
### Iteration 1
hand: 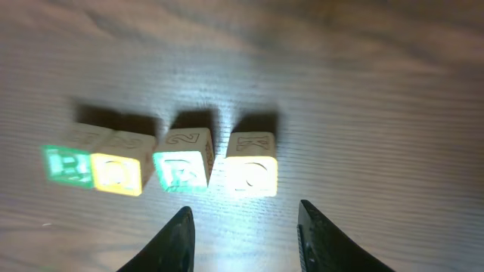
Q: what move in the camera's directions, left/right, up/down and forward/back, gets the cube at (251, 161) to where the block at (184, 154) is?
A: 4 cm to the left, then 0 cm up, then 0 cm forward

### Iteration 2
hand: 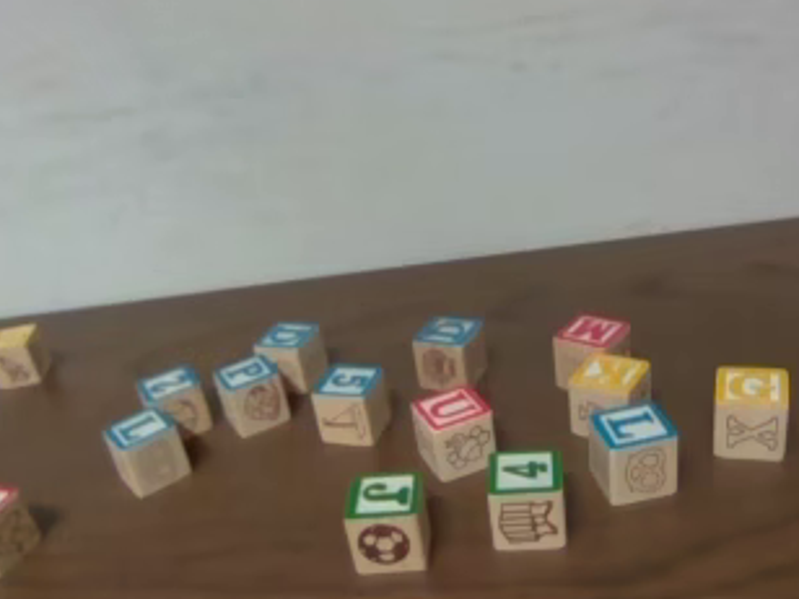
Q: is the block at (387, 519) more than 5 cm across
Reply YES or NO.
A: NO
